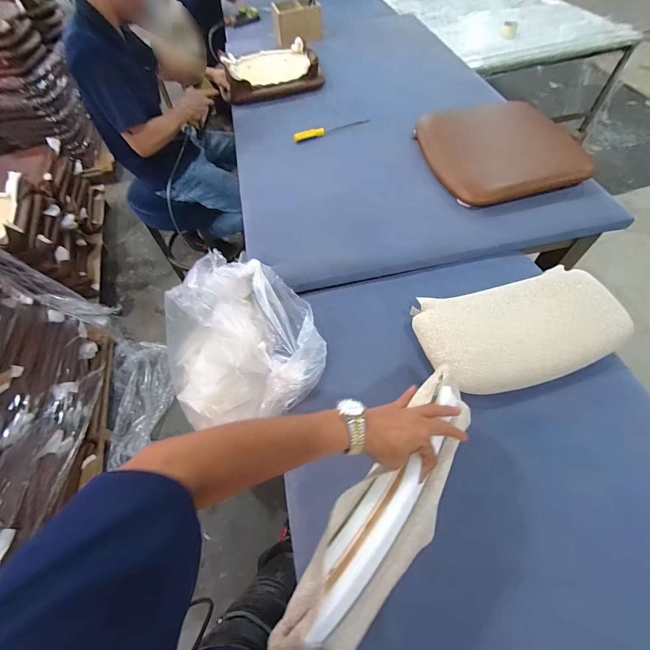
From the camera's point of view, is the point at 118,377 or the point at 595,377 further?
the point at 118,377

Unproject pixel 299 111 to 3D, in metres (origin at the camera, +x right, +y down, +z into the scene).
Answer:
(-0.105, -0.865, 1.310)

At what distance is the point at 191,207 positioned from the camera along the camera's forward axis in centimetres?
139.3

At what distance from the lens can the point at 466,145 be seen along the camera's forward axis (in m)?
1.092

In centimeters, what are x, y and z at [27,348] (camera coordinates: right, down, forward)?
(-109.9, 8.6, 119.2)

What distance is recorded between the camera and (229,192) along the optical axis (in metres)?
1.353

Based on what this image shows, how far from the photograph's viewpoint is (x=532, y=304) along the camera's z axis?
2.377 ft

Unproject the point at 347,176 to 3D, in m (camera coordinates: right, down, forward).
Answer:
(0.069, -0.463, 1.007)

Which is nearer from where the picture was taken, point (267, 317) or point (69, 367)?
point (267, 317)

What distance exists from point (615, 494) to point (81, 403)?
5.382ft

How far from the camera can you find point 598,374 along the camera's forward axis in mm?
684

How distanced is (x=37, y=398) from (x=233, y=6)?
7.907 ft

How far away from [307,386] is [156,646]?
19.90 inches

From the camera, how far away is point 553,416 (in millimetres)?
652

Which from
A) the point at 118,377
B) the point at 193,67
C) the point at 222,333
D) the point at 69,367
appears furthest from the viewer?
the point at 193,67

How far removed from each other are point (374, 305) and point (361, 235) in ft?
0.755

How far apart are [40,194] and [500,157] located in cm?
206.8

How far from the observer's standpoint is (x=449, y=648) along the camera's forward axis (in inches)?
18.82

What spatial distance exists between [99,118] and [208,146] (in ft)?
1.463

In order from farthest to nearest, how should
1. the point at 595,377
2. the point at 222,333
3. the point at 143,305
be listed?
the point at 143,305 → the point at 222,333 → the point at 595,377

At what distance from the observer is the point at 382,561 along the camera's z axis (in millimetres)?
404

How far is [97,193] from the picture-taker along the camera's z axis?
220.8 cm

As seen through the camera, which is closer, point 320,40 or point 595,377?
point 595,377
